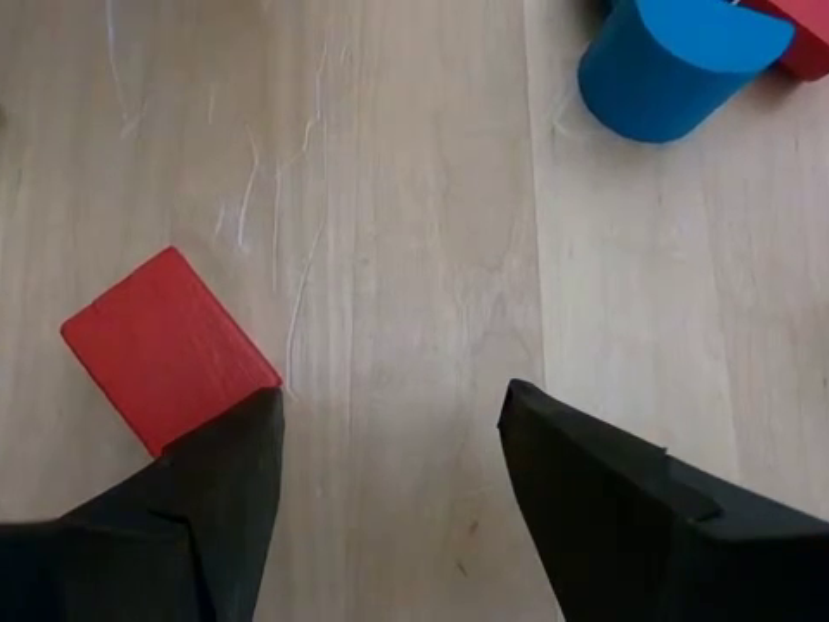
Q: From the camera's view, which side of the blue half-round block at pixel x=679, y=50 faces away from the red slab at pixel x=173, y=361, left or right, so a sideways reach there won't hit the red slab at pixel x=173, y=361?
A: right
Q: If the photo were cut vertically halfway between the red slab at pixel x=173, y=361 and the blue half-round block at pixel x=679, y=50, would the red slab at pixel x=173, y=361 be on the left or right piece?
A: left
